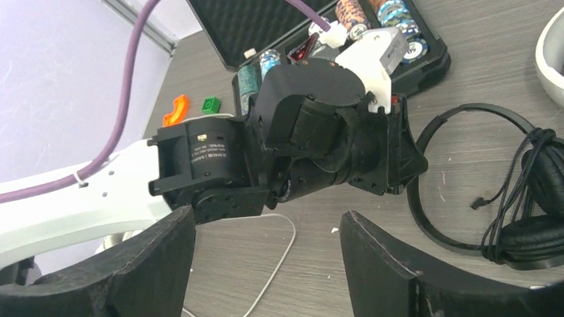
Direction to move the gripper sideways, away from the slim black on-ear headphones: left.
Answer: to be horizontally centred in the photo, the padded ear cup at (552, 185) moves left.
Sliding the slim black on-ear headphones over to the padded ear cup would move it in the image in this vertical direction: up.
